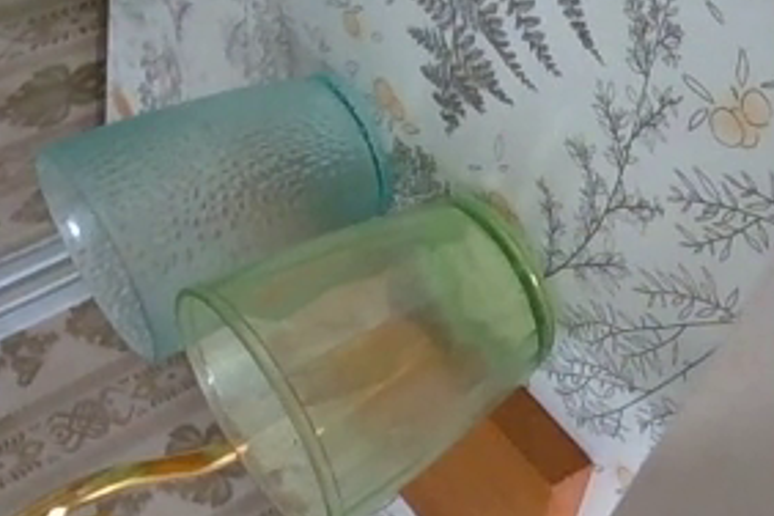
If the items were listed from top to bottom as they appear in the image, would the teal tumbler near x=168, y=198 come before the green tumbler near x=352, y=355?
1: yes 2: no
1
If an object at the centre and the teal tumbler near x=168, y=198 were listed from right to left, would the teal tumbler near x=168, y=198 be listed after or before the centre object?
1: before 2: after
2
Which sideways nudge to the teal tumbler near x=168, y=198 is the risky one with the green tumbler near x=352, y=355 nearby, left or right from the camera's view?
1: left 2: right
2
